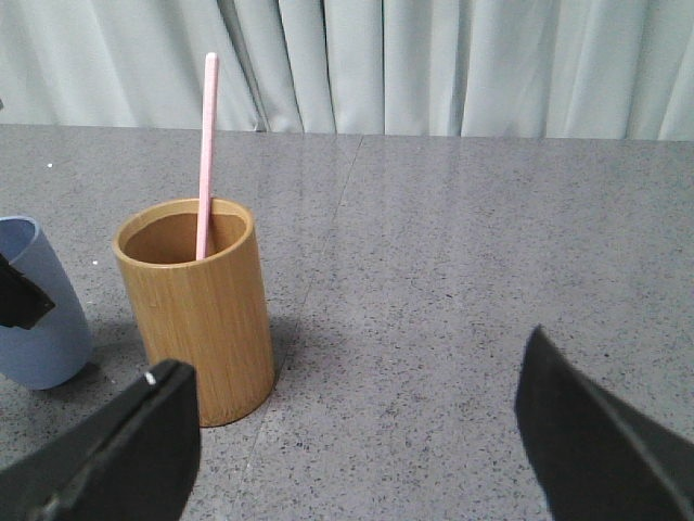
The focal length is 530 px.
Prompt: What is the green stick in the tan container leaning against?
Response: The stick is pink, not green; it leans on the rim.

Prompt: If I'm looking through this camera, how far away is point [69, 397]?
Response: 382 mm

Prompt: Which of the two, the tan bamboo holder near [201, 315] or point [422, 270], is further from the camera?
Response: Point [422, 270]

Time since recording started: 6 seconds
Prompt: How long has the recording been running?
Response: 6 seconds

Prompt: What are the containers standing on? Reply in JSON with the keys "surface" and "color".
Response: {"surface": "speckled flat surface", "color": "gray"}

Prompt: How far is point [148, 128] from point [550, 195]?
Response: 590 mm

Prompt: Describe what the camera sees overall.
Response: A tan cylindrical container with a thin pink stick standing in it sits on a speckled gray surface, next to a blue-gray cup on the left. Dark gripper fingers show at the bottom of the view, and a pale pleated curtain hangs behind.

